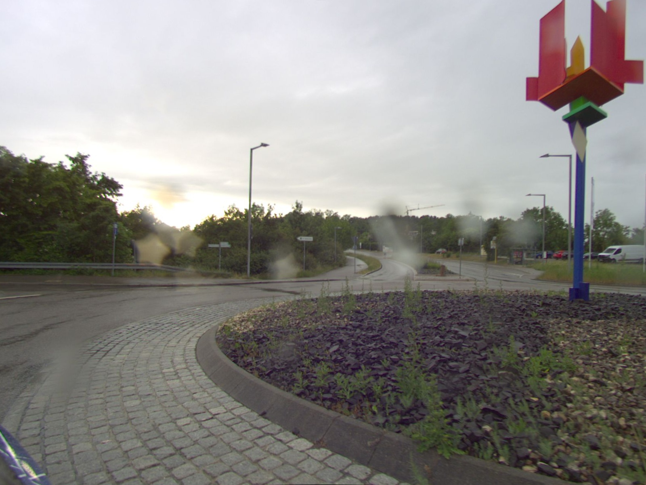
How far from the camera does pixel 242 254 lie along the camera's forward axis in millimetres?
31787

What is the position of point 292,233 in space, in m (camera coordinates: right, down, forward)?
(-3.47, -1.05, 45.12)

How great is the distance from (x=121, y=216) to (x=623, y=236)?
62303 mm

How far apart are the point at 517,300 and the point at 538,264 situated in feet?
153

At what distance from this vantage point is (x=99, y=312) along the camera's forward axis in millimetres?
11066

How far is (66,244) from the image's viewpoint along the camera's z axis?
75.6ft

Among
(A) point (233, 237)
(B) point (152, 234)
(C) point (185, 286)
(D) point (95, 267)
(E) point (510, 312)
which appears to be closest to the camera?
(E) point (510, 312)

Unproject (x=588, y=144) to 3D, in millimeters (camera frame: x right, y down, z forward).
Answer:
(5626, -2018, 8532)

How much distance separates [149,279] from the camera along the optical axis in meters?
23.0

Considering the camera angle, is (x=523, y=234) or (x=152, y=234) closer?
(x=152, y=234)

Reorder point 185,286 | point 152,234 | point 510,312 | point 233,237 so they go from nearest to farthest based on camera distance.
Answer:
point 510,312 < point 185,286 < point 152,234 < point 233,237

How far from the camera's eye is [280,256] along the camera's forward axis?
34508 mm

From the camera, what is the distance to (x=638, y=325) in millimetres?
6204

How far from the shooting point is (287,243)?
36.6 metres

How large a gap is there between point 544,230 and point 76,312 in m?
78.5

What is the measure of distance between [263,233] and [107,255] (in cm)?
1448

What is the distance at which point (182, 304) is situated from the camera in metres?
13.1

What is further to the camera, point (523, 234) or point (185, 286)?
point (523, 234)

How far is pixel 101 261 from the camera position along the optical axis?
23.7 metres

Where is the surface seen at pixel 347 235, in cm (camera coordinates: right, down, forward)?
(419, -112, 7077)

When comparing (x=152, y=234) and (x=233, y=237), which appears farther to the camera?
(x=233, y=237)

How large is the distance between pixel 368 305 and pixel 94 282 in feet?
62.6

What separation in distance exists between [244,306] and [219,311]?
1.32 meters
